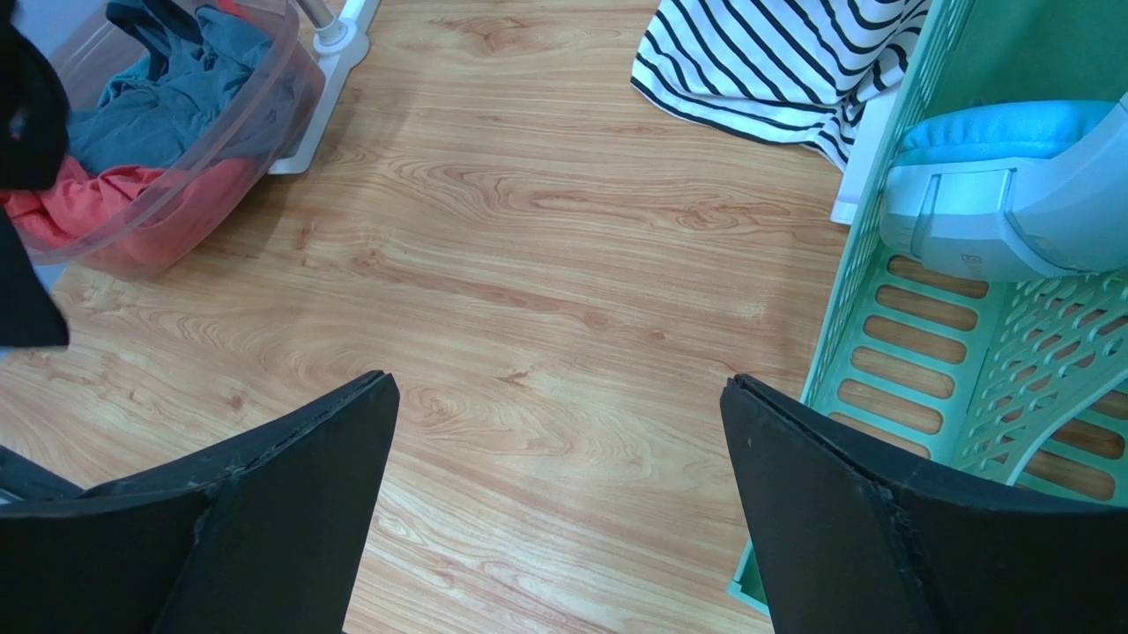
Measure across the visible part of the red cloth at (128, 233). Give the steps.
Physical size ≈ 10.6 cm
Endpoints: (128, 277), (130, 166)
Apparent size = √((130 − 128)² + (277 − 166)²) = 111 px
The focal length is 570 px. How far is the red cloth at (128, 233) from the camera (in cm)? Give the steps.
Depth = focal length × physical size ÷ apparent size = 570 × 10.6 ÷ 111 = 54.4 cm
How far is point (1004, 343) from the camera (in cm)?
31.9
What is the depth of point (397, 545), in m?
0.404
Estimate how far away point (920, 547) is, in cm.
6.5
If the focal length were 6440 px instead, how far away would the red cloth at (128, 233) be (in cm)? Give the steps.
Depth = focal length × physical size ÷ apparent size = 6440 × 10.6 ÷ 111 = 615.0 cm
